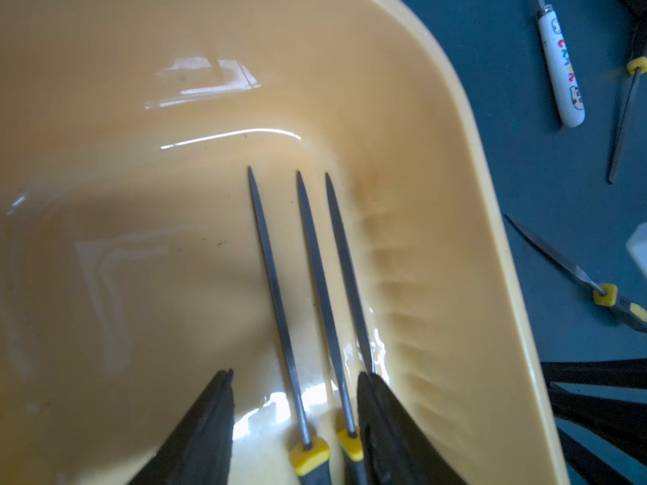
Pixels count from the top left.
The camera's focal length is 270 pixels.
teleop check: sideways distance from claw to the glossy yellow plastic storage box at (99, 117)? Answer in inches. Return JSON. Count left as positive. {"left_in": 3}
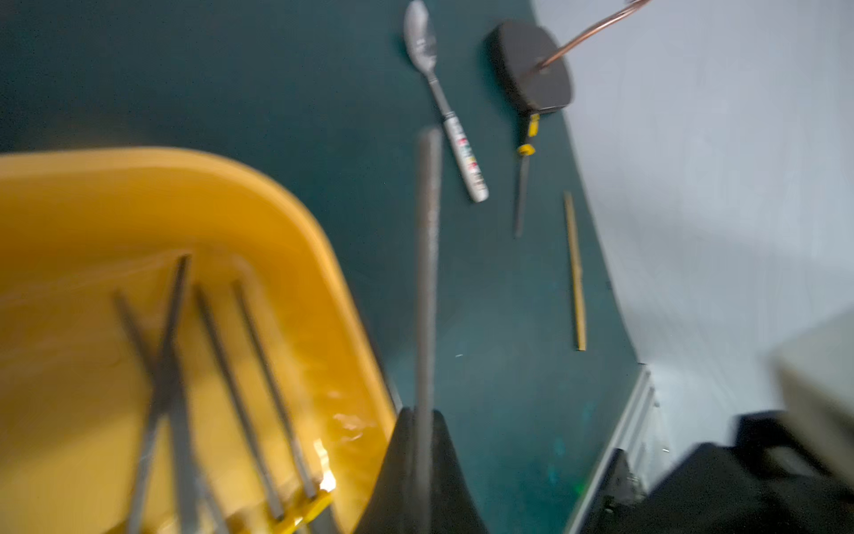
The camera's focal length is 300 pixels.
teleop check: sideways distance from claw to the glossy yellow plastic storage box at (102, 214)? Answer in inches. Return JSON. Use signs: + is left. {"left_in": 4}
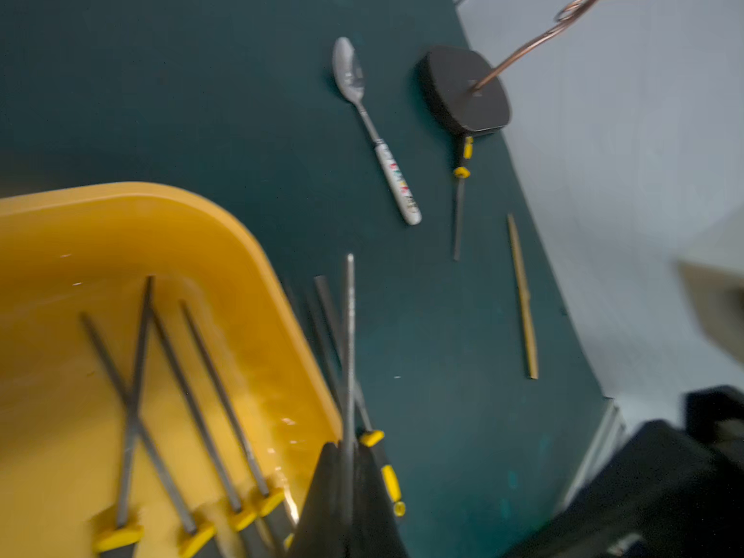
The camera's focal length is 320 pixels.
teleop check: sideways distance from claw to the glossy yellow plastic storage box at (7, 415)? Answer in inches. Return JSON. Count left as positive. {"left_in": 6}
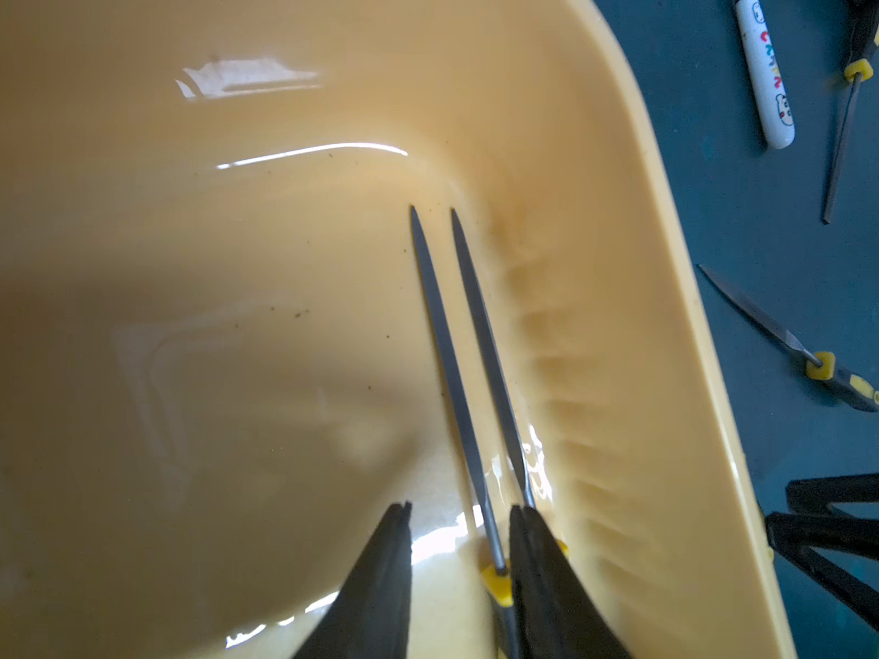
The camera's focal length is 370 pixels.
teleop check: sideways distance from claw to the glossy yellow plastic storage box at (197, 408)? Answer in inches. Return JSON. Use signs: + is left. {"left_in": 3}
